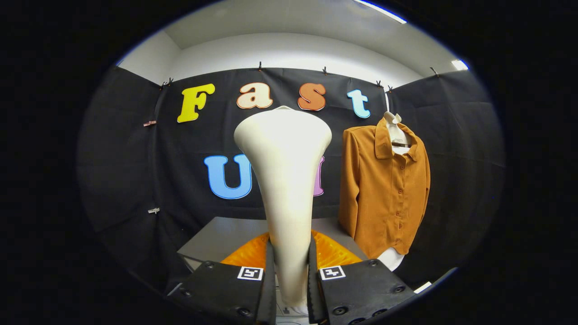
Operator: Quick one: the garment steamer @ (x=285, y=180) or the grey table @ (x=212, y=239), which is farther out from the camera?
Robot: The grey table
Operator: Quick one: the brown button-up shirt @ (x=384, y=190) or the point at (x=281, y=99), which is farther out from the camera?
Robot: The point at (x=281, y=99)
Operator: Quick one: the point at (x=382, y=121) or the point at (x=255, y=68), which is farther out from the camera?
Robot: The point at (x=255, y=68)
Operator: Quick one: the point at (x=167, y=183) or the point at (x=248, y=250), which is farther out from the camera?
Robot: The point at (x=167, y=183)
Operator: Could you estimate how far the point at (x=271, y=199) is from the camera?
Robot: 103 mm
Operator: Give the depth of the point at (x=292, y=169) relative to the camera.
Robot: 102 mm
